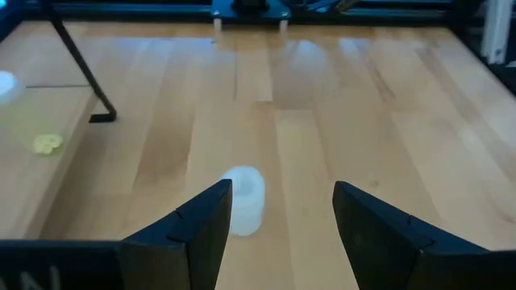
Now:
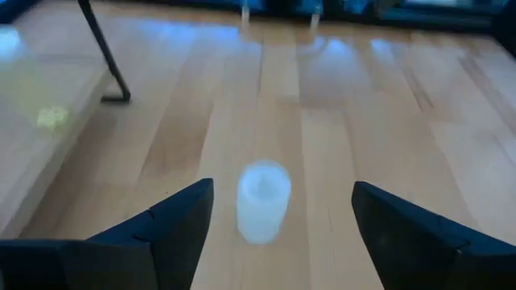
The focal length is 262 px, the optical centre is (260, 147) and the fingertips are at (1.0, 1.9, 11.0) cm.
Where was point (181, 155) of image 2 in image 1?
[168, 164]
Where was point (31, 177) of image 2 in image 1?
[35, 200]
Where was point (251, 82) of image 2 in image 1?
[227, 90]
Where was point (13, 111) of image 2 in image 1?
[10, 141]
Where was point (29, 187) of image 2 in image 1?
[35, 209]
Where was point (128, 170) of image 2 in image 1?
[122, 182]
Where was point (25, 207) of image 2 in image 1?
[32, 229]
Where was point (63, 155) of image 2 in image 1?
[61, 176]
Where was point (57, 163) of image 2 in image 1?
[57, 184]
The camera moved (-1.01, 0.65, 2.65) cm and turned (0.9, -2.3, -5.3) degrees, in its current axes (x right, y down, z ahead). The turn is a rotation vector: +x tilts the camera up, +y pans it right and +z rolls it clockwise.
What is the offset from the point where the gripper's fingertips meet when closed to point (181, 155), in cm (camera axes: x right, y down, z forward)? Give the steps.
In image 1: (168, 164)
Lens distortion: small
Without the rotation = (168, 164) rotated by (-0.9, 2.3, 5.3) degrees = (178, 160)
Parallax in y = 160 - 155 = 5 px, too small to triangulate
Depth by eye ≈ 23.5 cm
Right of the camera = (x - centre x) · depth / focal length = (181 - 260) · 23.5 / 262 = -7.1 cm
Down from the camera = (y - centre y) · depth / focal length = (155 - 147) · 23.5 / 262 = 0.7 cm
From the fingertips = (right, down, depth) - fingertips = (-7.1, 0.7, 23.5) - (1.0, 1.9, 11.0) = (-8.1, -1.2, 12.5) cm
Would closing now pinch that exact spot? no
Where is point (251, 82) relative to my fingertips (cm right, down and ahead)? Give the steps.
In image 1: (227, 90)
Lens distortion: small
Without the rotation = (227, 90) rotated by (-0.9, 2.3, 5.3) degrees = (243, 92)
Parallax in y = 92 - 82 = 10 px
Pixels from centre = 92 - 147 = -55 px
Depth = (focal length · move down - pixels from centre · move ahead) / parallax = (262 · 0.65 - (-55) · 2.65) / 10 = (170.3 - (-145.75)) / 10 = 316.05 / 10 = 31.6 cm
Right of the camera = (x - centre x) · depth / focal length = (251 - 260) · 31.6 / 262 = -1.1 cm
Down from the camera = (y - centre y) · depth / focal length = (82 - 147) · 31.6 / 262 = -7.8 cm
From the fingertips = (right, down, depth) - fingertips = (-1.1, -7.8, 31.6) - (1.0, 1.9, 11.0) = (-2.1, -9.7, 20.6) cm
Would closing now pinch that exact spot? no
